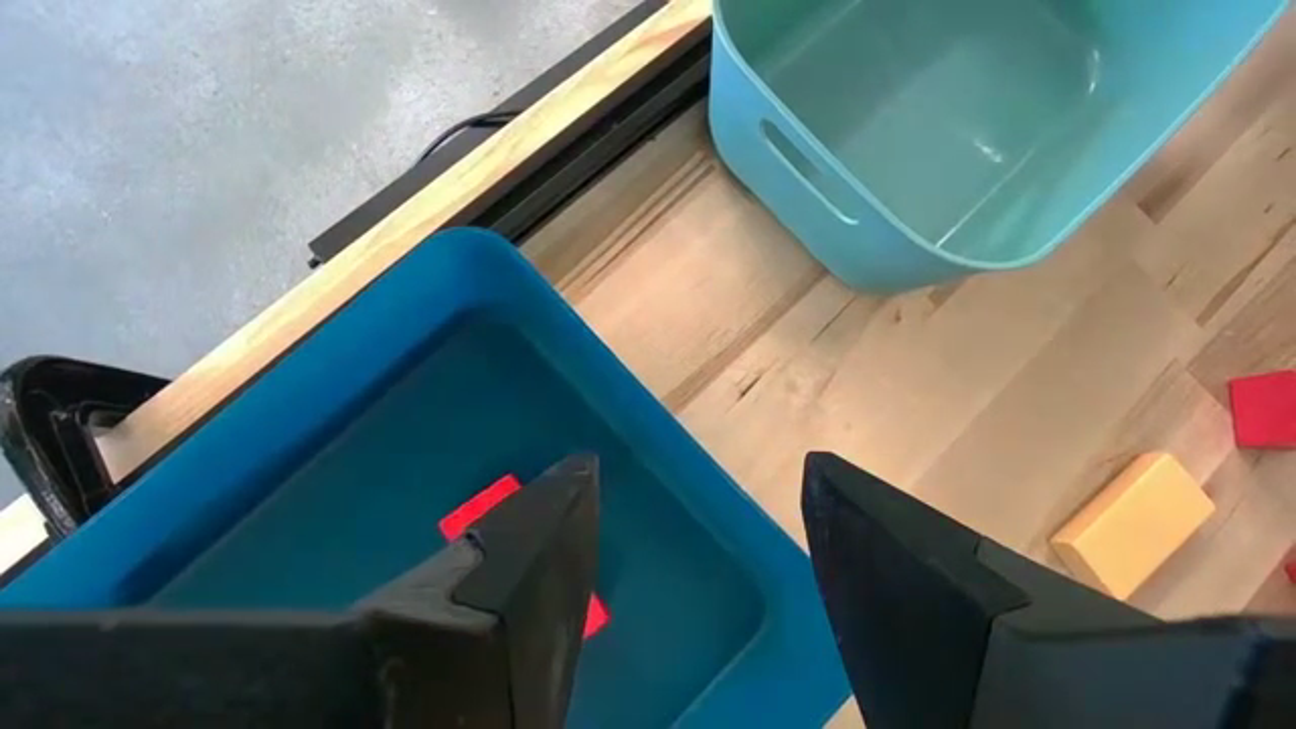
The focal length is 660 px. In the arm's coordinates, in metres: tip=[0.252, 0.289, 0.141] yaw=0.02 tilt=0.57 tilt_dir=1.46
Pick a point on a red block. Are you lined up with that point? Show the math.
Red block: pixel (1262, 395)
Where the gripper would land: (649, 502)
Gap right in the picture ≈ 0.260 m
Gap up in the picture ≈ 0.042 m
Picture right, in the arm's axes = (cos(yaw), sin(yaw)) = (cos(0.02), sin(0.02)) = (1.000, 0.020)
Picture up, in the arm's axes = (-sin(yaw), cos(yaw)) = (-0.020, 1.000)
Move = gap right · picture right + gap up · picture up = 0.260 · (1.000, 0.020) + 0.042 · (-0.020, 1.000) = (0.259, 0.047) m
Goal = tip + move = (0.252, 0.289) + (0.259, 0.047) = (0.511, 0.336) m
Distance to move = √(0.259² + 0.047²) = 0.263 m
Lined up (within 0.02 m)? 0.263 ≥ 0.02, so no
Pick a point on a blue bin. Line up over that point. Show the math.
Blue bin: pixel (452, 385)
Where the gripper would land: (649, 502)
Gap right in the picture ≈ -0.077 m
Gap up in the picture ≈ 0.046 m
Picture right, in the arm's axes = (cos(yaw), sin(yaw)) = (cos(0.02), sin(0.02)) = (1.000, 0.020)
Picture up, in the arm's axes = (-sin(yaw), cos(yaw)) = (-0.020, 1.000)
Move = gap right · picture right + gap up · picture up = -0.077 · (1.000, 0.020) + 0.046 · (-0.020, 1.000) = (-0.078, 0.044) m
Goal = tip + move = (0.252, 0.289) + (-0.078, 0.044) = (0.174, 0.333) m
Distance to move = √((-0.078)² + 0.044²) = 0.090 m
Lined up before the move (within 0.02 m)? 0.090 ≥ 0.02, so no
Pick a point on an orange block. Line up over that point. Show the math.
Orange block: pixel (1149, 509)
Where the gripper would land: (649, 502)
Gap right in the picture ≈ 0.201 m
Gap up in the picture ≈ -0.004 m
Picture right, in the arm's axes = (cos(yaw), sin(yaw)) = (cos(0.02), sin(0.02)) = (1.000, 0.020)
Picture up, in the arm's axes = (-sin(yaw), cos(yaw)) = (-0.020, 1.000)
Move = gap right · picture right + gap up · picture up = 0.201 · (1.000, 0.020) + (-0.004) · (-0.020, 1.000) = (0.201, 0.000) m
Goal = tip + move = (0.252, 0.289) + (0.201, 0.000) = (0.453, 0.289) m
Distance to move = √(0.201² + 0.000²) = 0.201 m
Lined up before the move (within 0.02 m)? 0.201 ≥ 0.02, so no
